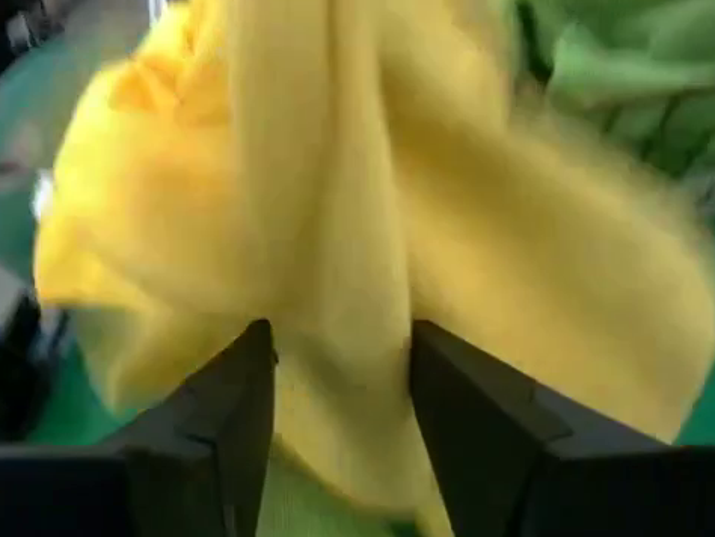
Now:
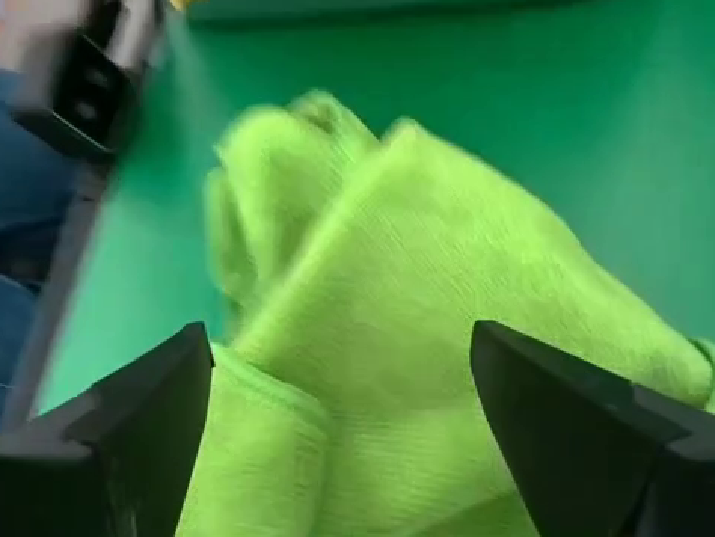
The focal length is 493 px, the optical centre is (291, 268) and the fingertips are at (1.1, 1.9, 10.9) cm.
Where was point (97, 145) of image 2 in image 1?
[8, 434]
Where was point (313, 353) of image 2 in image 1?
out of view
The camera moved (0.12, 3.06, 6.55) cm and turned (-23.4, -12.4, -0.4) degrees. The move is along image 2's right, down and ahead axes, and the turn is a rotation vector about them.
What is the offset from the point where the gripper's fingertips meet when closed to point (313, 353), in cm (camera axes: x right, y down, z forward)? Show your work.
Same point in image 1: out of view, so can't triangulate
Estimated depth ≈ 14.7 cm
Right of the camera = (x - centre x) × depth / focal length = (313 - 291) × 14.7 / 493 = 0.7 cm
Down from the camera = (y - centre y) × depth / focal length = (353 - 268) × 14.7 / 493 = 2.5 cm
Offset = (right, down, depth) - fingertips = (0.7, 2.5, 14.7) - (1.1, 1.9, 10.9) = (-0.4, 0.6, 3.8) cm
Between the fingers? no
